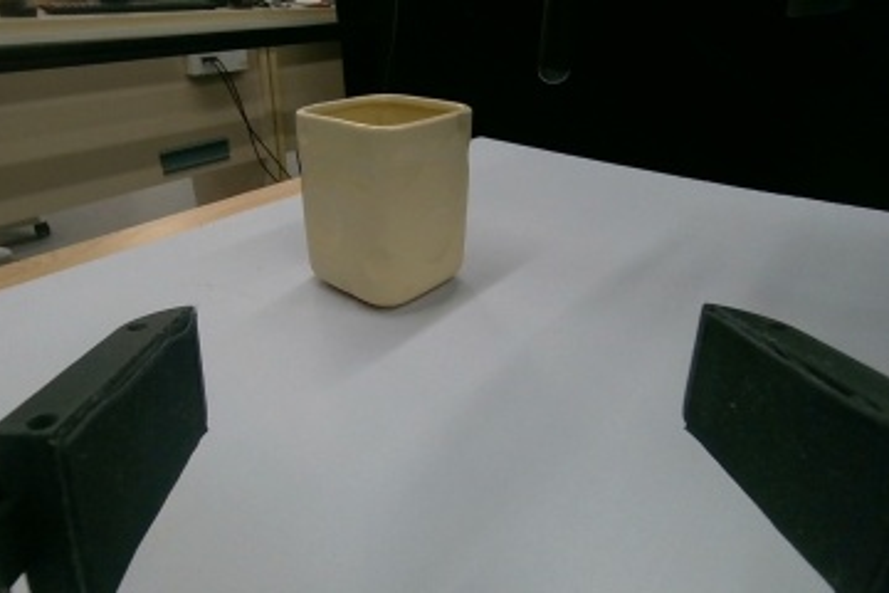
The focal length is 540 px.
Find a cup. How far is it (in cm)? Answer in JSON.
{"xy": [383, 142], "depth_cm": 26.9}
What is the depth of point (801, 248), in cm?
38.9
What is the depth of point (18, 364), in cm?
28.3
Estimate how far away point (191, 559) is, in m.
0.18
